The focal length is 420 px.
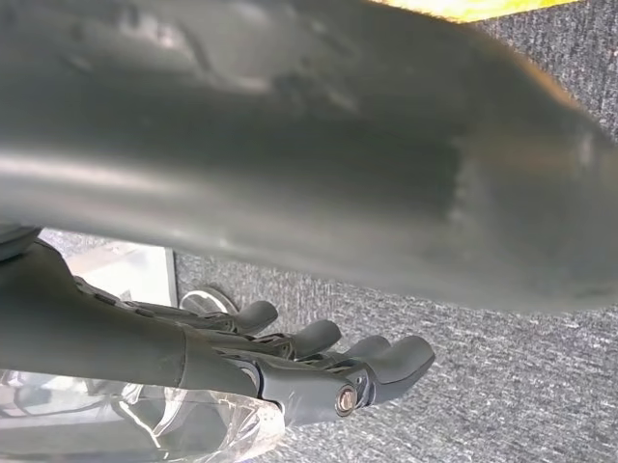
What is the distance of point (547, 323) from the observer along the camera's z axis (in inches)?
23.12

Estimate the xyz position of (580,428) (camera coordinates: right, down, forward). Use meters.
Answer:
(0.393, 0.285, 0.581)

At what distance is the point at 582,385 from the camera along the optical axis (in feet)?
1.87

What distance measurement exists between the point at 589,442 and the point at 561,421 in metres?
0.04

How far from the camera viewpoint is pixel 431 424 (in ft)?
2.48

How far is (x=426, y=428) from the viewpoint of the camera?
0.76m

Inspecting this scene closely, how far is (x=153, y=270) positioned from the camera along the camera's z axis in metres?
1.15

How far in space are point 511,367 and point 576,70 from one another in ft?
1.41

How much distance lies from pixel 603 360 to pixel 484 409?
0.685 feet

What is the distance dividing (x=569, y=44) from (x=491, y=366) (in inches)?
18.65

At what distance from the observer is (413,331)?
74.1cm

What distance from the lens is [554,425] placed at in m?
0.60

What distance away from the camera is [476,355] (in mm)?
669

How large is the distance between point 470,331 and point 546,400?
0.14 metres

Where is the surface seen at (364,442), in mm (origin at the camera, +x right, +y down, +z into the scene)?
(119, 452, 877)

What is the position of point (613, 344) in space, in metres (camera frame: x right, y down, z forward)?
(0.405, 0.151, 0.535)

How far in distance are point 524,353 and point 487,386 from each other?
0.304 ft

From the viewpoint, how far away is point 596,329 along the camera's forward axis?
0.55 meters
